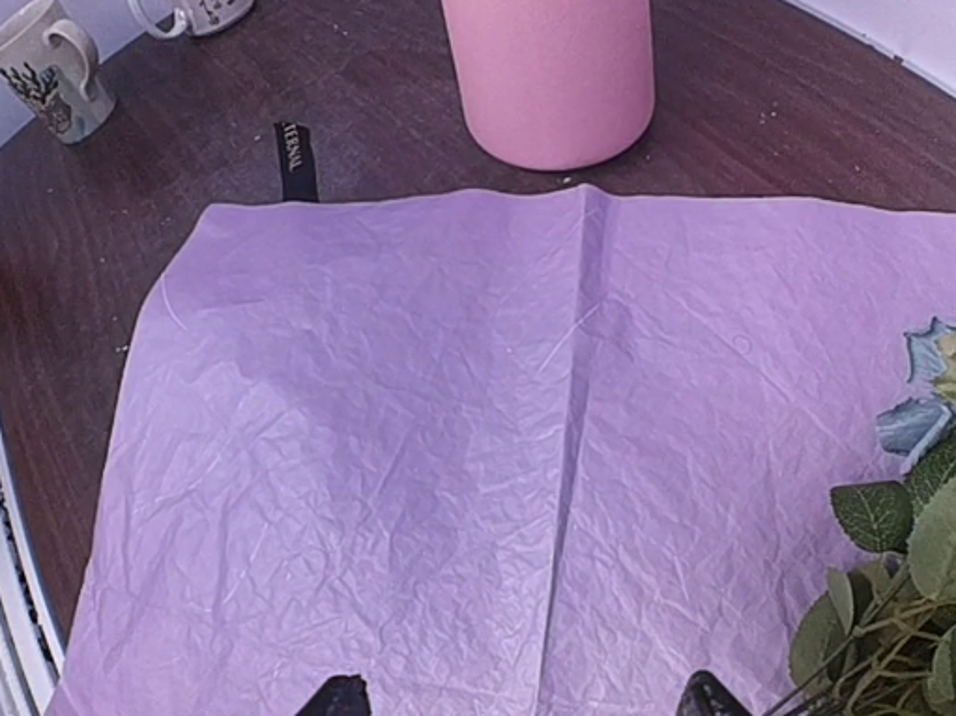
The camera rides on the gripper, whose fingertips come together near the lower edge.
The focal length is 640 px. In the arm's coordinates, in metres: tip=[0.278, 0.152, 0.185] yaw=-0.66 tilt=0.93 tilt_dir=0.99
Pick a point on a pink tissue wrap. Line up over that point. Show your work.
Pink tissue wrap: pixel (496, 457)
Spot straight below the gripper: (568, 699)
Offset right in the image ≈ -0.030 m
Offset up in the image ≈ 0.112 m
Image right, in the arm's axes = (cos(yaw), sin(yaw)) = (cos(-0.66), sin(-0.66)) = (0.790, -0.613)
Image up, in the arm's axes = (-sin(yaw), cos(yaw)) = (0.613, 0.790)
Move = offset right × image right + offset up × image up = -0.030 × (0.790, -0.613) + 0.112 × (0.613, 0.790) = (0.045, 0.107) m
Target = tip + move = (0.278, 0.152) + (0.045, 0.107) = (0.323, 0.259) m
Length of the move = √(0.045² + 0.107²) = 0.116 m
Lined up before moving (within 0.02 m)? 0.116 ≥ 0.02, so no
